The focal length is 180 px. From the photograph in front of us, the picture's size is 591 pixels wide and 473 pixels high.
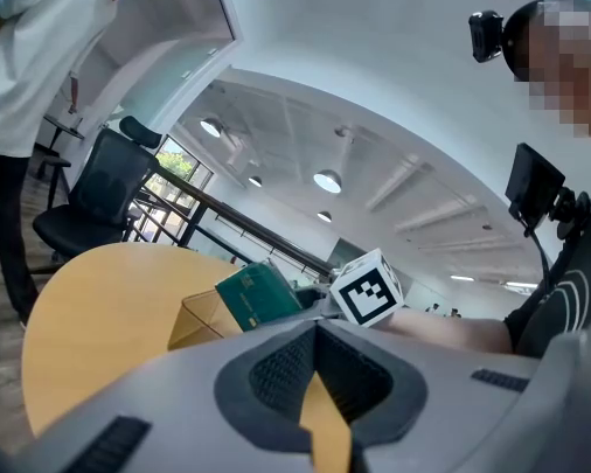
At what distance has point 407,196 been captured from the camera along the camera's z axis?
11.592 ft

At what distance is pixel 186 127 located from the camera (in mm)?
3157

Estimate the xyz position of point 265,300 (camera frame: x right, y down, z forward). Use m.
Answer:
(-0.040, 0.086, 0.228)

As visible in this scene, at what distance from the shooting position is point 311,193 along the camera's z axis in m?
5.500

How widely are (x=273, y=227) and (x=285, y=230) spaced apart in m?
0.402

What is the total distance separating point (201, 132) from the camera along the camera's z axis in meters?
3.566

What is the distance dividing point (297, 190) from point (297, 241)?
1610 mm

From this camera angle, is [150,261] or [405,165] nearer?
[150,261]

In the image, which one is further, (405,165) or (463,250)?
(463,250)

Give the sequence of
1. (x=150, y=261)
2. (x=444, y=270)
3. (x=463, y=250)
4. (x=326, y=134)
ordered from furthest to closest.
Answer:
(x=444, y=270)
(x=463, y=250)
(x=326, y=134)
(x=150, y=261)

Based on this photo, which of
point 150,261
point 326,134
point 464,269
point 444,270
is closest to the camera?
point 150,261

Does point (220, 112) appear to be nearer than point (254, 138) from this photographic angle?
Yes

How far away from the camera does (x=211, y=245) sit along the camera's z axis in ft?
17.769

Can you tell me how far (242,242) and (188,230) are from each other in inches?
187.06

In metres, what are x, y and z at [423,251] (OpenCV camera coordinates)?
(4.136, 0.505, 4.879)

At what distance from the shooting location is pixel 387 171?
3157 mm

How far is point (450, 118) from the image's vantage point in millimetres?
877

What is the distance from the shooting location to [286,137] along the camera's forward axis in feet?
12.282

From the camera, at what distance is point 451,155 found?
850 millimetres

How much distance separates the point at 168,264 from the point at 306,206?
5172 millimetres

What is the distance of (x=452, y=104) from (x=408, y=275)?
17.020 ft

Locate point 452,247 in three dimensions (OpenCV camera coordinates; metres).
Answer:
(4.186, 0.292, 3.689)

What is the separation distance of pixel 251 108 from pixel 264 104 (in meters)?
0.430
